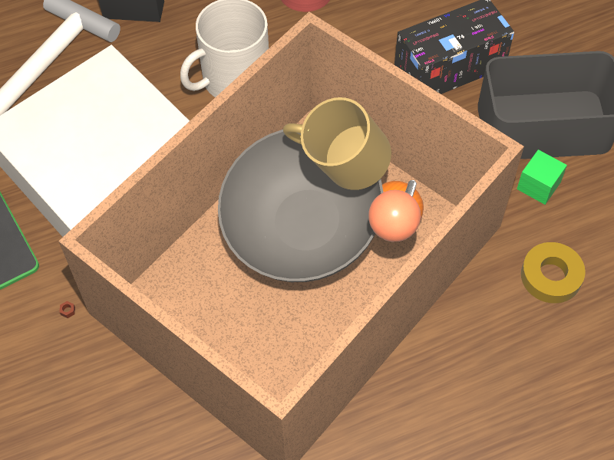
Seen from the camera, the ball located at (394, 215) lies at a depth of 3.7 feet.
The block located at (541, 176) and the box located at (84, 136) sit about 1.8 feet from each other.
Seen from the camera, the box located at (84, 136) lies at a depth of 4.2 feet.
In the comparison between point (149, 252) and point (612, 30), the closer to the camera is point (149, 252).
